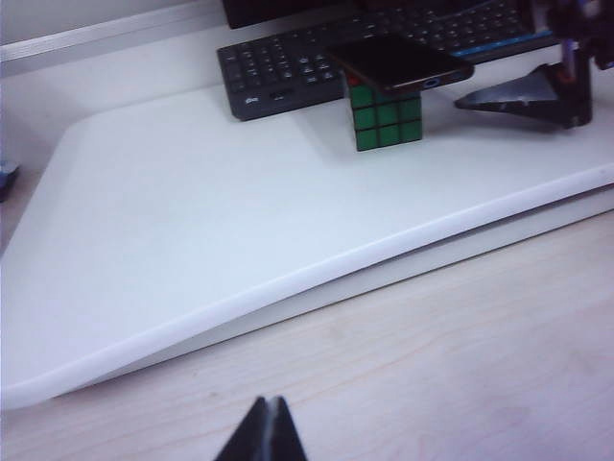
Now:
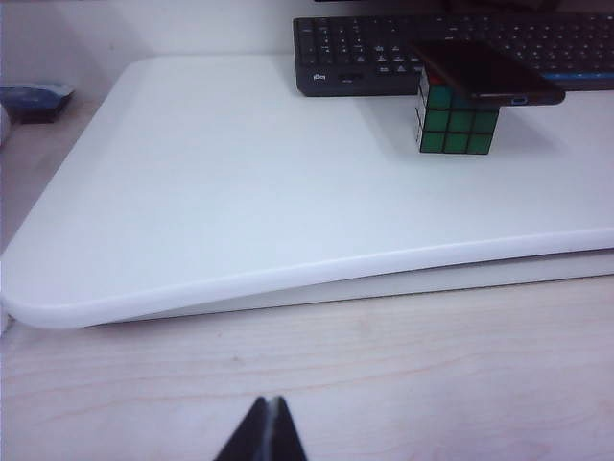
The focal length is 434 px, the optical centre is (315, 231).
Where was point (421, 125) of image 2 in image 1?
[353, 125]
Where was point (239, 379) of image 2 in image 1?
[220, 414]
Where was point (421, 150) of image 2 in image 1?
[359, 149]
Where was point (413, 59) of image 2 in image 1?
[337, 63]
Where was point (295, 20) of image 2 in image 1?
[219, 50]
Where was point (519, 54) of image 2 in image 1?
[437, 37]
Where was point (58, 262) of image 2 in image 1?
[16, 340]
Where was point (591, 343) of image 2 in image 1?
[553, 297]
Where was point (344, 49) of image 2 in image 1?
[270, 68]
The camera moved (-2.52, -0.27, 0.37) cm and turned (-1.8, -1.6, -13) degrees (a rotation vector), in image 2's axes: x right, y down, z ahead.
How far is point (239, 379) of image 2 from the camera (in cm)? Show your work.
Match in image 1: (220, 414)
Lens distortion: small
Without the rotation = (220, 414) rotated by (1.8, 1.6, 13) degrees = (197, 373)
Shift in x = 197 - 239 = -42 px
Pixels from centre = 197 - 315 = -118 px
Depth = (focal length * move right - pixels from centre * move ahead) / shift = (434 * (-2.52) - (-118) * 0.37) / (-42) = (-1093.68 - (-43.66)) / (-42) = -1050.02 / (-42) = 25.0 cm
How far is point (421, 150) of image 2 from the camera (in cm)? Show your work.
Match in image 1: (359, 149)
Lens distortion: small
Without the rotation = (359, 149) rotated by (1.8, 1.6, 13) degrees = (391, 148)
Shift in x = 391 - 421 = -30 px
Pixels from centre = 391 - 315 = 76 px
Depth = (focal length * move right - pixels from centre * move ahead) / shift = (434 * (-2.52) - 76 * 0.37) / (-30) = (-1093.68 - 28.12) / (-30) = -1121.8 / (-30) = 37.4 cm
